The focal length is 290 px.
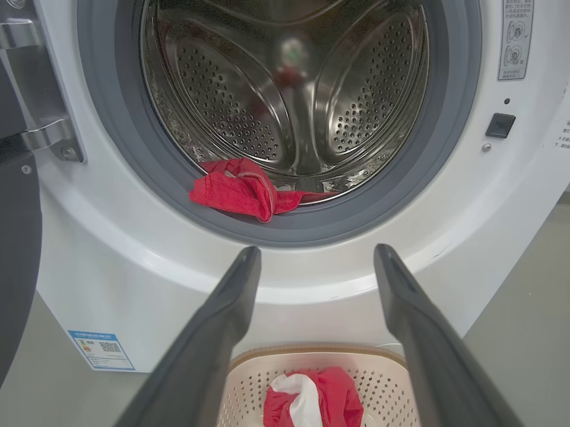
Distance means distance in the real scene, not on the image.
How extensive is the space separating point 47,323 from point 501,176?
0.795 meters

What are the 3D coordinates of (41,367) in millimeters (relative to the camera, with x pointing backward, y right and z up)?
(-516, -422, -268)

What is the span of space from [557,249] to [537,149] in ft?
3.125

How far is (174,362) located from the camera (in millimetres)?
65

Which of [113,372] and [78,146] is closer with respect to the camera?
[78,146]

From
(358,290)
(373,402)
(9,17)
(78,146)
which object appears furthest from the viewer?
(373,402)

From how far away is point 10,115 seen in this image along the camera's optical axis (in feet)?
0.772

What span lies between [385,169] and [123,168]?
10.75 inches

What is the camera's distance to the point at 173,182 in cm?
31.2

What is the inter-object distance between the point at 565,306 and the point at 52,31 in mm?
1094

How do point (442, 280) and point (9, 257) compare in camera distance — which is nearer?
point (9, 257)

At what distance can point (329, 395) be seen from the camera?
0.333 metres

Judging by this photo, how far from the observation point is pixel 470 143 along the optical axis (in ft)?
0.885

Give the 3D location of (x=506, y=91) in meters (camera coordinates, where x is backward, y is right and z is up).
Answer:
(-0.242, 0.199, 0.111)

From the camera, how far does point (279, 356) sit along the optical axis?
0.411 m

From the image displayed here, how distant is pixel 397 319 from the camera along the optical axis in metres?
0.077

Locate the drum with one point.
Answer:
[293, 89]

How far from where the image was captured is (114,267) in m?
0.352
